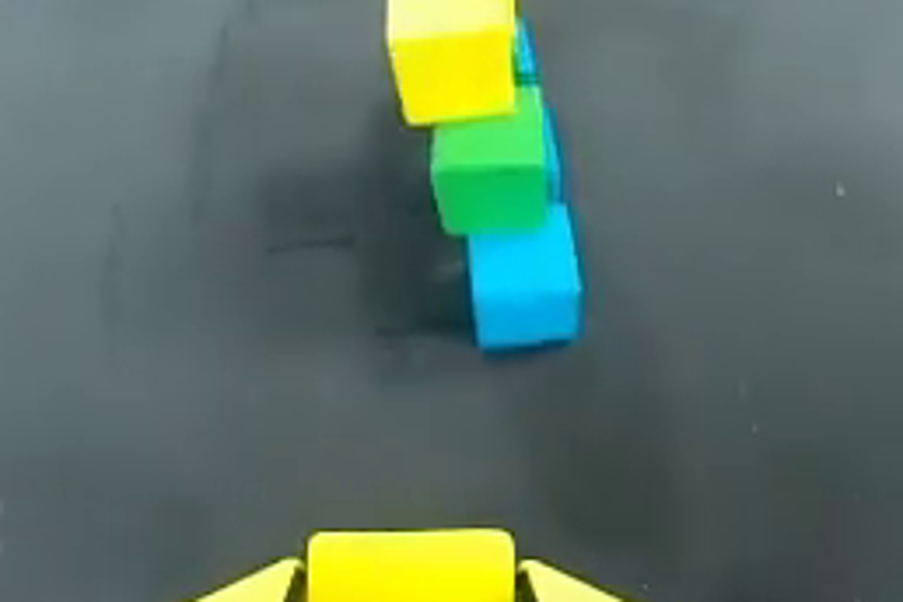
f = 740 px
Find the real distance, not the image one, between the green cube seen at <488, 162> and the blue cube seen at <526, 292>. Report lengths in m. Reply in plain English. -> Roughly 0.038 metres.
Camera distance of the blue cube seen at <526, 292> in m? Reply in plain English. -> Depth: 0.201 metres.
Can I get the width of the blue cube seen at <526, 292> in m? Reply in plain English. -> About 0.031 metres.
